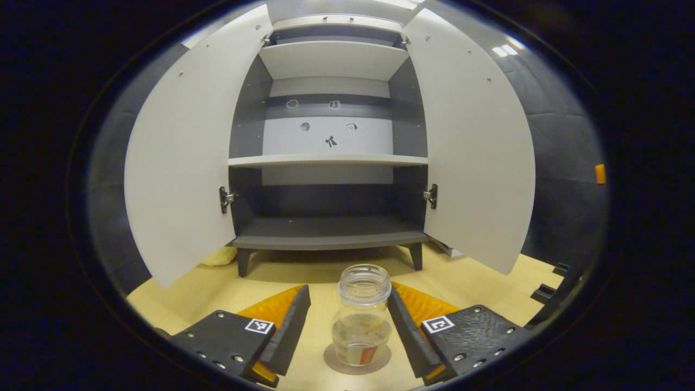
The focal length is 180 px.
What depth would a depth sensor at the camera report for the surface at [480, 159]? About 224 millimetres.
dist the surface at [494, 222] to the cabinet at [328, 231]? Somewhere around 387 millimetres.
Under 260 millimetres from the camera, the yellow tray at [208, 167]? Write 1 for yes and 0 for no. I can't find the yellow tray in this picture.
